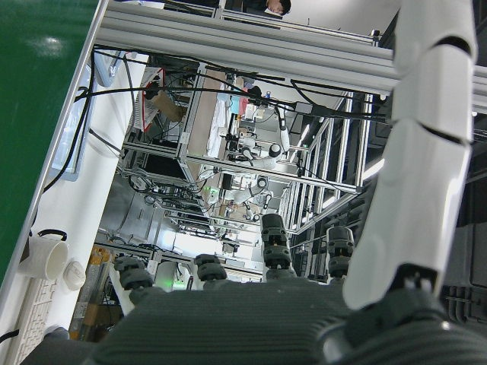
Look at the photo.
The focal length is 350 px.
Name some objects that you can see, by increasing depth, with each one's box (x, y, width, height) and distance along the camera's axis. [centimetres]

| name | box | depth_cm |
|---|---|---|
| green board | [0, 0, 98, 281] | 28.6 |
| white mug | [18, 230, 50, 51] | 73.0 |
| white keyboard | [6, 279, 50, 86] | 83.8 |

